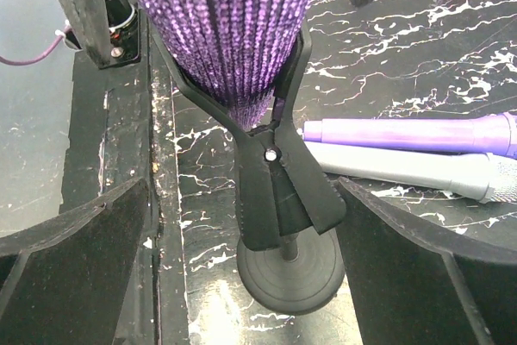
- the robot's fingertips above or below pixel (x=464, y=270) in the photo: above
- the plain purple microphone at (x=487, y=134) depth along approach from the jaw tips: 5.6 in
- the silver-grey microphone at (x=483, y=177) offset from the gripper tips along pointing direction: 3.8 in
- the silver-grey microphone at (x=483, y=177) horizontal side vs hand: right
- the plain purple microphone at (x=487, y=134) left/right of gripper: right
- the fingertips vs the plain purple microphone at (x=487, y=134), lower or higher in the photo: lower
